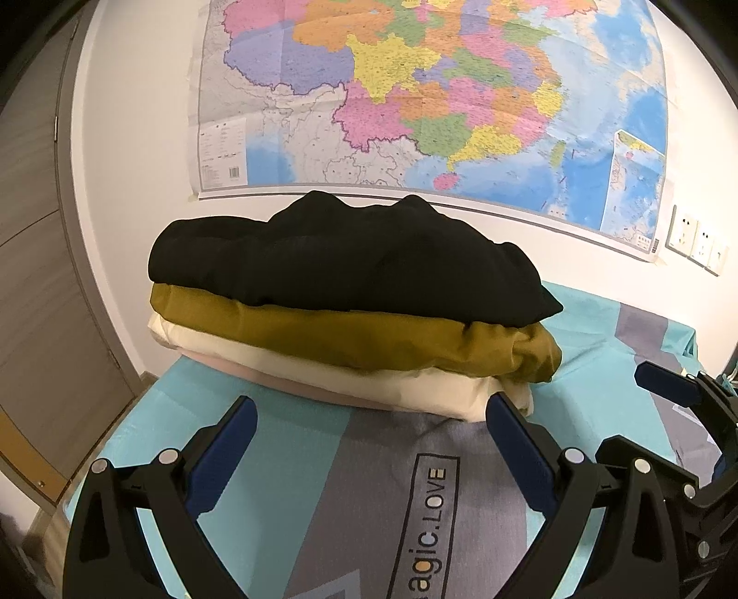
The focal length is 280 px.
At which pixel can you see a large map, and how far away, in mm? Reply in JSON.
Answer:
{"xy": [438, 92], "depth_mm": 320}

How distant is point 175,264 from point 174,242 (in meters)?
0.04

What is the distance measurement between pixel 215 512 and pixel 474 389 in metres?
0.24

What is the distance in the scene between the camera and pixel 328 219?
1.254 ft

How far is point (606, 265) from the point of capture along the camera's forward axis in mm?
401

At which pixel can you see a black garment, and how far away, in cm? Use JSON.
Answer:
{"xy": [342, 258], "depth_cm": 23.8}

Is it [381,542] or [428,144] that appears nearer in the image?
[381,542]

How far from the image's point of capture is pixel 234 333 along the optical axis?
0.835 ft

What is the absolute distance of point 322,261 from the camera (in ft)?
0.79

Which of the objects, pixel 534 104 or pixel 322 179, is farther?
pixel 322 179

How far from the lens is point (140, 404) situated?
0.23m

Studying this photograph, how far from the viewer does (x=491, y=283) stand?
235 mm

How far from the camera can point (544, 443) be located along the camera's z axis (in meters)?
0.07

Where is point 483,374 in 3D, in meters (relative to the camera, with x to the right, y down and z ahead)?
(0.098, 0.052, 0.227)

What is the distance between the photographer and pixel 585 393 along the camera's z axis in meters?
0.27

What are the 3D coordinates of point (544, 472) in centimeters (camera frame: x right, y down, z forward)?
(5.0, 4.6, 6.1)

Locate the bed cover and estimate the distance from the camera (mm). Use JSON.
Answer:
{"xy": [323, 507], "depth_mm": 178}

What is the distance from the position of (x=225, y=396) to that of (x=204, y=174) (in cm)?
48.1

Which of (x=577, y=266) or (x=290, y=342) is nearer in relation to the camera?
(x=290, y=342)

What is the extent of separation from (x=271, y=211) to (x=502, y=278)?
43.6cm
